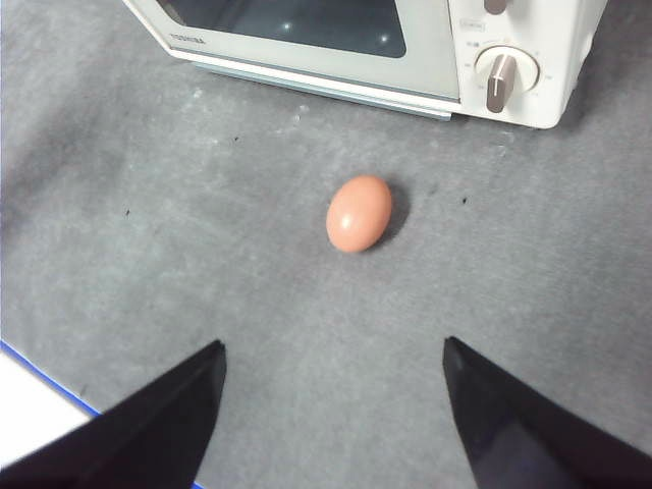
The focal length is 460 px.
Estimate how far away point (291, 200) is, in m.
0.38
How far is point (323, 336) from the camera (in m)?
0.33
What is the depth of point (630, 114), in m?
0.32
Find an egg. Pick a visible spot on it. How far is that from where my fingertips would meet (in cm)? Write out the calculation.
Where the fingertips would meet: at (337, 353), depth ≈ 12.3 cm
Egg: at (359, 214), depth ≈ 31.5 cm
Ahead = object depth - fingertip depth = 31.5 - 12.3 = 19.2 cm
Right of the fingertips ≈ 1.6 cm
Down from the fingertips ≈ -5.0 cm
Distance = sqrt(ahead^2 + right^2 + down^2) = sqrt(19.2^2 + 1.6^2 + (-5.0)^2) = 19.9 cm
